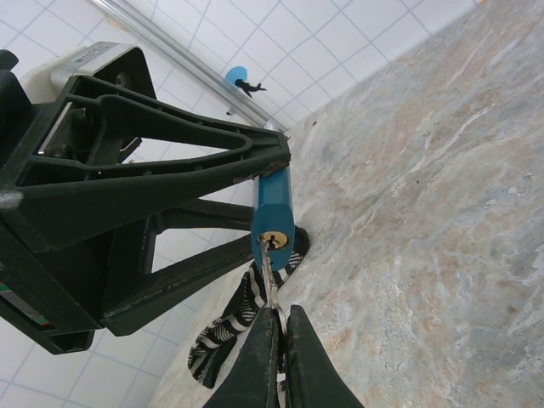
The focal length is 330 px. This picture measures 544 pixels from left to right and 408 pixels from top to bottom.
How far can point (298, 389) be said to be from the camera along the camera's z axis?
59 millimetres

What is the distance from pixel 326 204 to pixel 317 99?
0.351m

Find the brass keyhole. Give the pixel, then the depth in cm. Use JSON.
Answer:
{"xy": [272, 240], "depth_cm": 11.4}

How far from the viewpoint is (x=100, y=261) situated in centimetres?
12.8

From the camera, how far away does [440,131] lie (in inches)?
13.28

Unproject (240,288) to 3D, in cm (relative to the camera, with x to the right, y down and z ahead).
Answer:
(-4.5, 10.9, 43.1)

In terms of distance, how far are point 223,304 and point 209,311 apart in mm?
50

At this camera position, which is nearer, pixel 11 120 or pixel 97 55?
pixel 11 120

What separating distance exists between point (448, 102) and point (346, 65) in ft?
0.994

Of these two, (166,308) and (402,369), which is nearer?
(166,308)

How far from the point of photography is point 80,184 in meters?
0.083

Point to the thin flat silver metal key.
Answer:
[269, 285]

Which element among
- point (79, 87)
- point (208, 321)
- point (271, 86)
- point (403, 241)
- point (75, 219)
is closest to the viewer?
point (75, 219)

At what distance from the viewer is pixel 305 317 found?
0.084 m

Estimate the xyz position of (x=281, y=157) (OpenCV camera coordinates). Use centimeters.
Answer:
(0.2, -1.6, 11.1)

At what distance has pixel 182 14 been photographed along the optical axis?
0.661 metres

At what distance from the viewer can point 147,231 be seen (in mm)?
144

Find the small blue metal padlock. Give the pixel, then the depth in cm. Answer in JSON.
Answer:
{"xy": [274, 203], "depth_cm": 10.3}

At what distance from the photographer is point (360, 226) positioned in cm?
35.7
